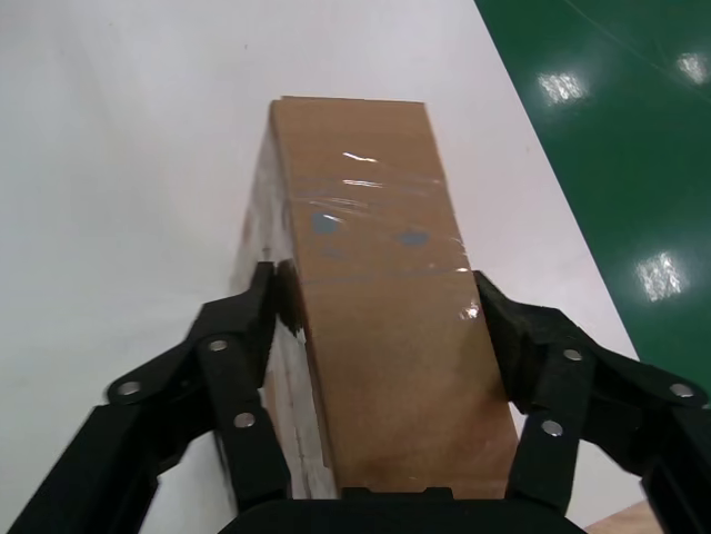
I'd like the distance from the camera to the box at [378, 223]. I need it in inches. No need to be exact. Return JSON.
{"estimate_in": 5}
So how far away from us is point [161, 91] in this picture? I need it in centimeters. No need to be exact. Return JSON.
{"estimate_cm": 39}
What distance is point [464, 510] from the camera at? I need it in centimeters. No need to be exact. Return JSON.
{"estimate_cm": 7}
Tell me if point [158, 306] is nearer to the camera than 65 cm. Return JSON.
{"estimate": true}
